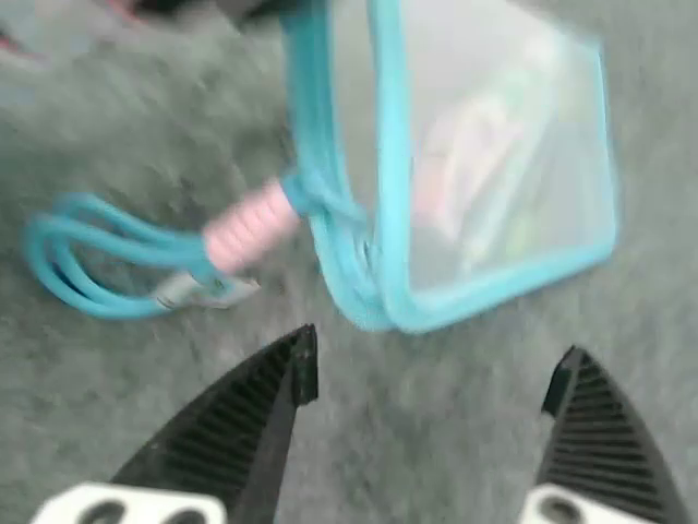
1. Q: distance between the bead at 248,226 and the spot at 558,187? Roughly is fine.
approx. 0.20 metres
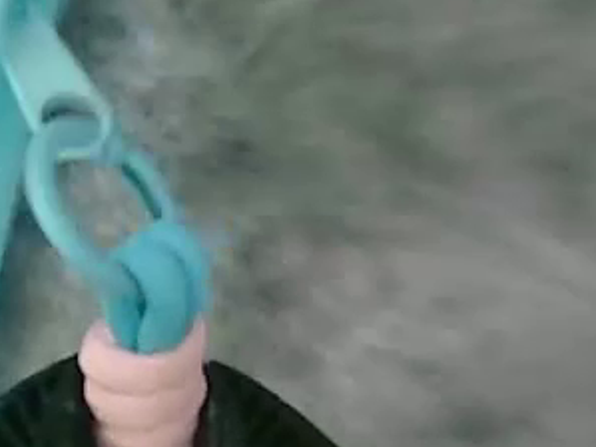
2. Q: distance between the spot at 421,44 and the spot at 407,226? Roughly is fine.
approx. 0.03 metres
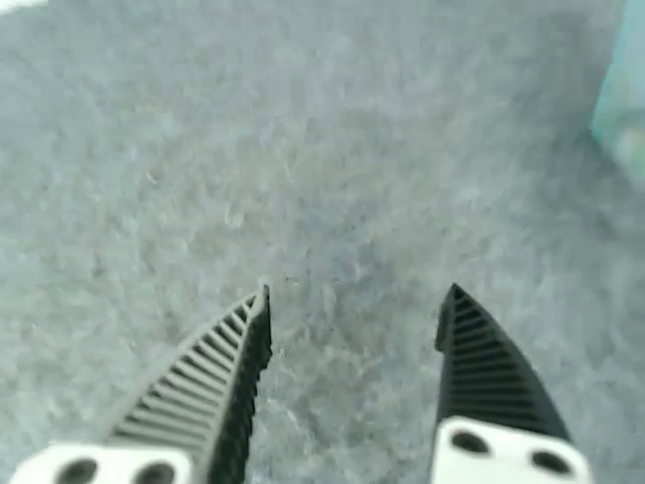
3. Q: distance between the pouch at 624,100 and the spot at 359,432? Roughly is fine.
approx. 0.25 metres
